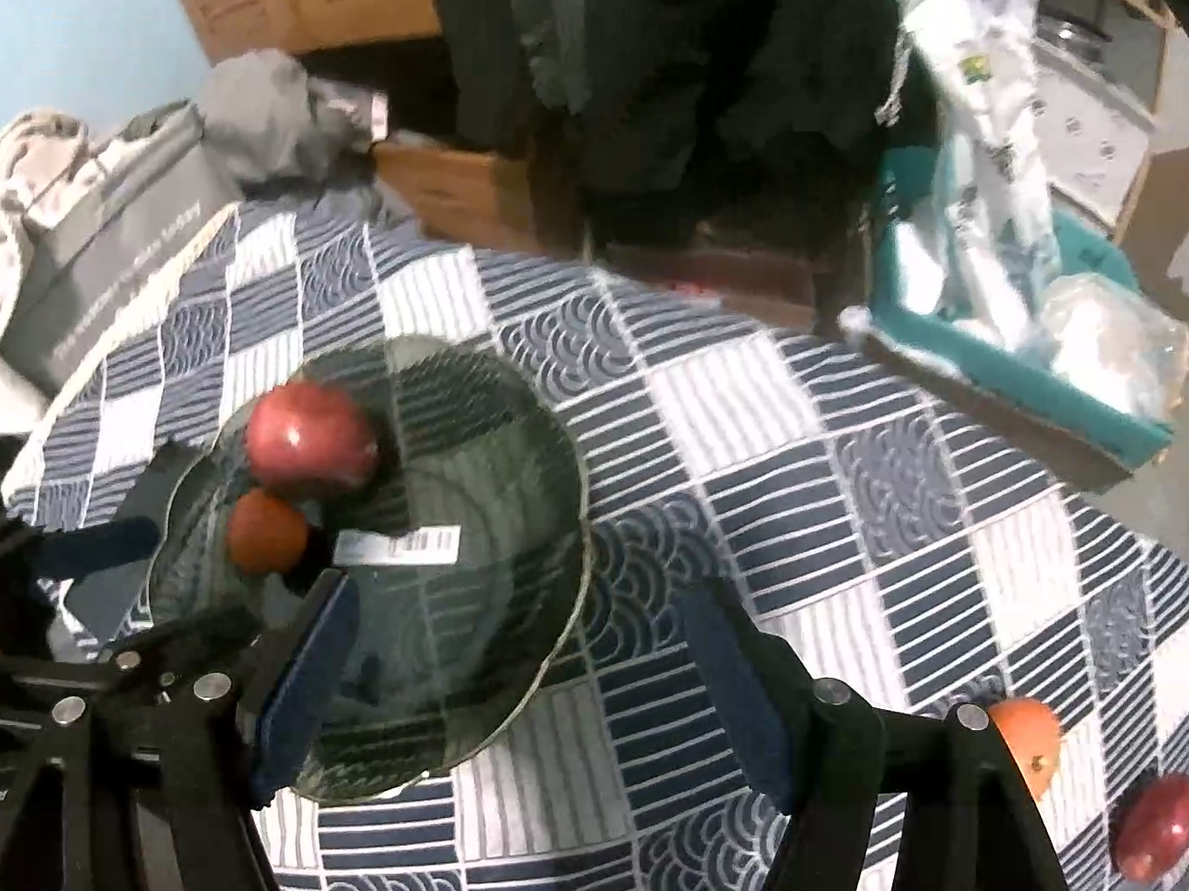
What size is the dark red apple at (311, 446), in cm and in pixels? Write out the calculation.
Real size ≈ 6.0 cm
Edges: (304, 381), (317, 492)
Apparent size = sqrt((317 - 304)^2 + (492 - 381)^2) = 112 px
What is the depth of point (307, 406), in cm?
26.5
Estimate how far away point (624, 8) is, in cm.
31.1
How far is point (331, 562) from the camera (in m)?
0.28
